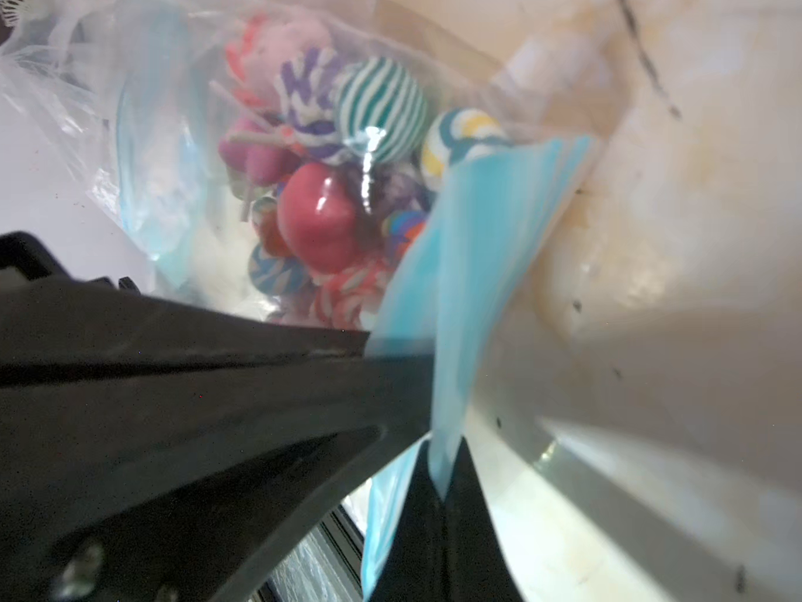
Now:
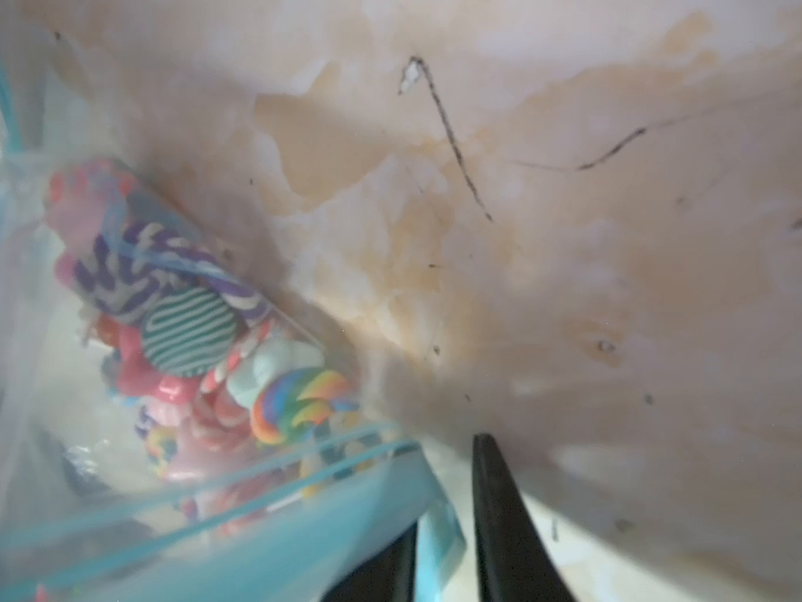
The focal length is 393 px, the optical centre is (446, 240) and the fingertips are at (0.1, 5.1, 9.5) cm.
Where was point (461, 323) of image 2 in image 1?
[616, 271]
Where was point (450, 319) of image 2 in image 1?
[601, 265]
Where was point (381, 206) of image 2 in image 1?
[512, 115]
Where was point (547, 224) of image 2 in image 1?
[787, 112]
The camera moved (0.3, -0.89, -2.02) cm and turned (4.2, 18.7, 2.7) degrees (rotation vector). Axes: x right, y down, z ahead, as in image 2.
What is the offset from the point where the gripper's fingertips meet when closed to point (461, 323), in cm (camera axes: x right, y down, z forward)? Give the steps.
Match in image 1: (616, 271)
Lens distortion: small, but non-square pixels can throw off triangulation
Depth by eye ~ 9.5 cm
Right of the camera = (x - centre x) * depth / focal length = (461 - 446) * 9.5 / 393 = 0.4 cm
Down from the camera = (y - centre y) * depth / focal length = (323 - 240) * 9.5 / 393 = 2.0 cm
From the fingertips = (right, down, depth) - fingertips = (0.4, 2.0, 9.5) - (0.1, 5.1, 9.5) = (0.3, -3.1, 0.0) cm
Between the fingers? no
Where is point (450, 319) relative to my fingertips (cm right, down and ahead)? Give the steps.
Match in image 1: (601, 265)
Lens distortion: small, but non-square pixels can throw off triangulation
Depth by eye ~ 9.6 cm
Right of the camera = (x - centre x) * depth / focal length = (450 - 446) * 9.6 / 393 = 0.1 cm
Down from the camera = (y - centre y) * depth / focal length = (319 - 240) * 9.6 / 393 = 1.9 cm
From the fingertips = (right, down, depth) - fingertips = (0.1, 1.9, 9.6) - (0.1, 5.1, 9.5) = (0.0, -3.2, 0.1) cm
Between the fingers? no
